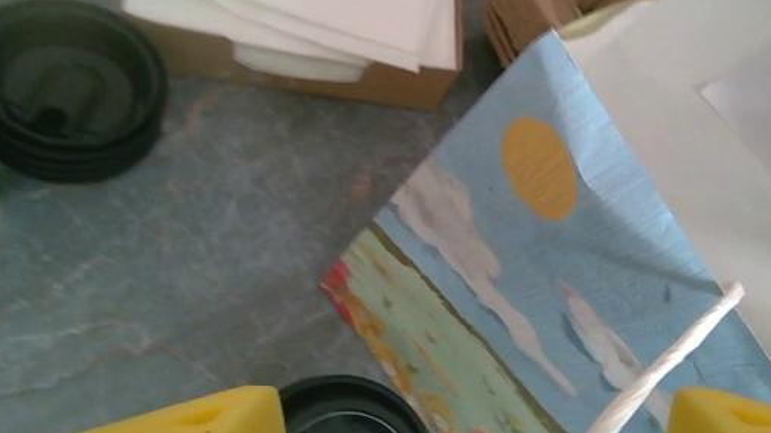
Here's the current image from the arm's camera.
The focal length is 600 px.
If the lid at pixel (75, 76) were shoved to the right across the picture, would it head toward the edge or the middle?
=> the middle
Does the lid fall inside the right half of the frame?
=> no
